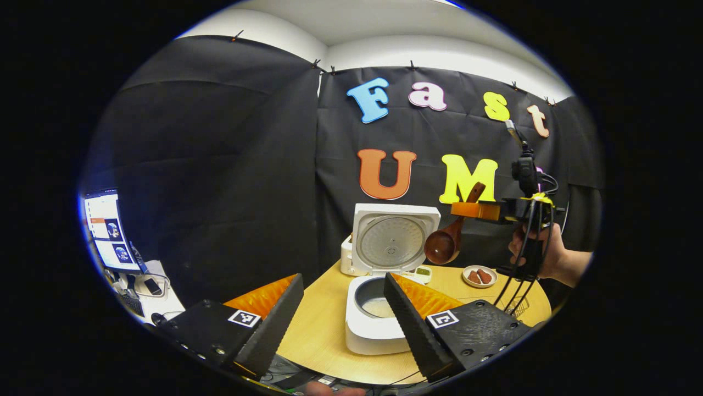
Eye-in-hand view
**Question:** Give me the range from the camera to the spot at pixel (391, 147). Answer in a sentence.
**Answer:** In camera coordinates, the spot at pixel (391, 147) has a depth of 873 millimetres.

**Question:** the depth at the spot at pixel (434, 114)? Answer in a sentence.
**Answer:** The estimated depth of the spot at pixel (434, 114) from the camera is 763 millimetres.

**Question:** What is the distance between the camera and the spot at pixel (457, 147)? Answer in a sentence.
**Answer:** The estimated depth of the spot at pixel (457, 147) from the camera is 751 millimetres.

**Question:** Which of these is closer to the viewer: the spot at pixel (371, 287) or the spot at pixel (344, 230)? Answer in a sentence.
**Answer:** Looking at the spot at pixel (371, 287) and the spot at pixel (344, 230), the camera sits closer to the spot at pixel (371, 287).

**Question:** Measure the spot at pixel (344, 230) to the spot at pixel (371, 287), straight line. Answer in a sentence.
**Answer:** The distance of the spot at pixel (344, 230) from the spot at pixel (371, 287) is about 567 millimetres.

